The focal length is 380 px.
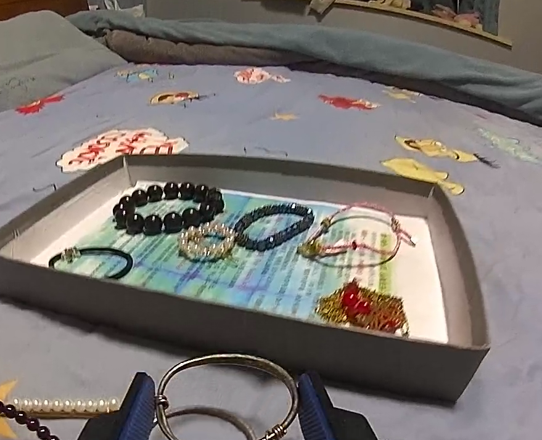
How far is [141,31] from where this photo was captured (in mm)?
1185

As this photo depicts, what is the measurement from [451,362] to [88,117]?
0.654m

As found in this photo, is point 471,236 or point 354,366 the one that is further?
point 471,236

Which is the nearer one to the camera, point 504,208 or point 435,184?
point 435,184

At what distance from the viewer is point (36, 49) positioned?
897mm

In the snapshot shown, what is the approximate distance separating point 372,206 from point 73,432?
268 millimetres

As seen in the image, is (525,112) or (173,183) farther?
(525,112)

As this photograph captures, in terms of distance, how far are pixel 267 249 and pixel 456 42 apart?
2.297m

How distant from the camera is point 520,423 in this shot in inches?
5.27

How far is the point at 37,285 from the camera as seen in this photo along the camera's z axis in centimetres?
18.3

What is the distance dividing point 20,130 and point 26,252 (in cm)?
42.6

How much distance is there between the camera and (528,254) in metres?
0.279

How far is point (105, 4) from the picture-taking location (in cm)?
177.0

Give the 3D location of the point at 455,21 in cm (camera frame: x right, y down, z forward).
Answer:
(118.3, -129.4, 195.9)

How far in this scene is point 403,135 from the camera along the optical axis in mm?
568

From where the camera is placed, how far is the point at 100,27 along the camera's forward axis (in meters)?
1.208

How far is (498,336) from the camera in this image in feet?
0.619

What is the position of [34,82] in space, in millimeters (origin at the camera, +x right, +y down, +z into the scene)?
(-570, -378, 779)

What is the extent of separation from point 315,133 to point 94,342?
0.429 metres

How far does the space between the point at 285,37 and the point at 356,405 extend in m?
1.165

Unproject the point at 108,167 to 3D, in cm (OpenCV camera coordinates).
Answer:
(-15.2, -5.4, 33.8)

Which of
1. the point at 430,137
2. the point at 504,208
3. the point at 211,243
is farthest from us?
the point at 430,137

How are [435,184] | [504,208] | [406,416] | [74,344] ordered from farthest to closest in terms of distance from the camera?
[504,208], [435,184], [74,344], [406,416]
